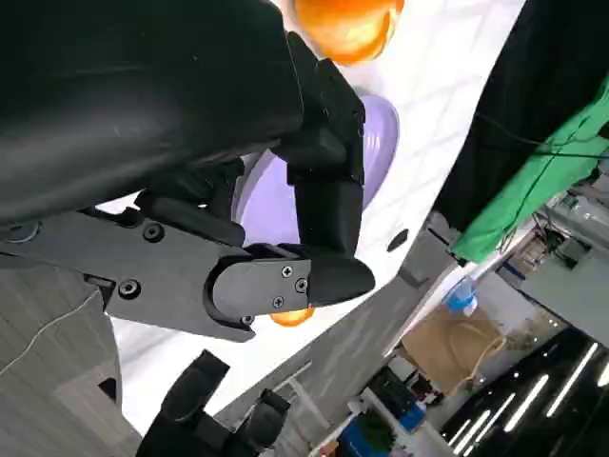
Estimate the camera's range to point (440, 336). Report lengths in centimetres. The depth is 126.9 cm.
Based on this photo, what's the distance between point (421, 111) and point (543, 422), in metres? Roughly 5.536 m in a straight line.
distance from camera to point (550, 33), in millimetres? The depth is 603 mm.
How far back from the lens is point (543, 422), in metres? The camera is 4.542 m from point (543, 422).
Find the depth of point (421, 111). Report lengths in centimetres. It's about 43.8 cm away.
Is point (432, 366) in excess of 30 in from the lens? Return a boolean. True
